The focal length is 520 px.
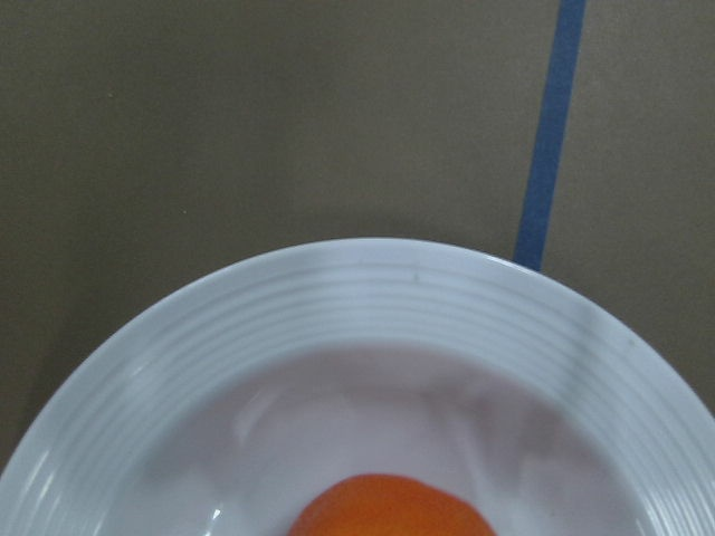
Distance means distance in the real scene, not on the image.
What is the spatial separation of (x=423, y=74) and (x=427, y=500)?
0.150 m

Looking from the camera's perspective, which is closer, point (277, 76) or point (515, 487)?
point (515, 487)

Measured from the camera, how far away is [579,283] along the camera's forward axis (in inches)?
7.28

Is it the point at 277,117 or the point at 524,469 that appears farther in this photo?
the point at 277,117

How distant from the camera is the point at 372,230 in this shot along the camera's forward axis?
7.39 inches

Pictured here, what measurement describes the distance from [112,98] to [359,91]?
94 mm

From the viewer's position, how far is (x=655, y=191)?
190 mm

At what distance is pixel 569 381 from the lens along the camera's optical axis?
151 mm

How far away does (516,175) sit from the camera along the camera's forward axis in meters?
0.191

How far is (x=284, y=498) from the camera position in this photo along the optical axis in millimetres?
164

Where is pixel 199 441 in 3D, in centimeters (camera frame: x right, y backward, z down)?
(-4.8, -15.9, 5.2)

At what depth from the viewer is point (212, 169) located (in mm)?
192

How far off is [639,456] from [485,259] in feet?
0.231

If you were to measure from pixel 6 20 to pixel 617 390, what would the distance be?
25.6cm

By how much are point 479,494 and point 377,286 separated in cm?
7.4

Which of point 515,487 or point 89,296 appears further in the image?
point 89,296

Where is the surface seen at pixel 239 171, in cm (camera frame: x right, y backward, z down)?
(-4.4, -19.2, -3.7)

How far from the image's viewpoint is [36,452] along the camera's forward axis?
145 millimetres

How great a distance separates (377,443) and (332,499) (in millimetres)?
21

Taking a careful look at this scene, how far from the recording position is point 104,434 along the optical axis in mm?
149

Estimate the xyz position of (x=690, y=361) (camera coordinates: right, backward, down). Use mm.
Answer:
(116, -181, 31)
